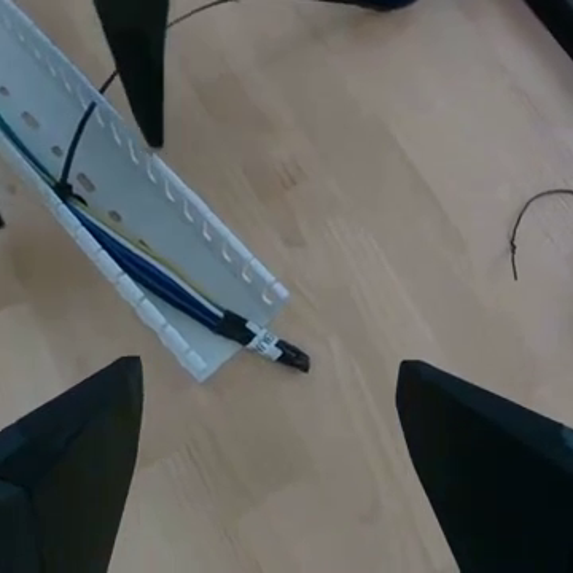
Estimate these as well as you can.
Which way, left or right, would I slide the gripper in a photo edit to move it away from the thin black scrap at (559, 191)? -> left
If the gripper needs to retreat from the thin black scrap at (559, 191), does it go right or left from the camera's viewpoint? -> left
